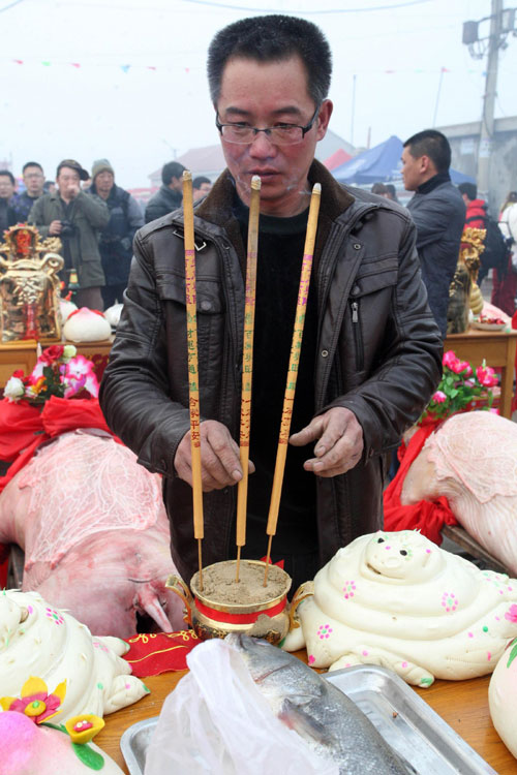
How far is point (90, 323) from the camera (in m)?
3.455
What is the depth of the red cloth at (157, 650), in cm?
121.8
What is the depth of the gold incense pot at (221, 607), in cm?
99.1
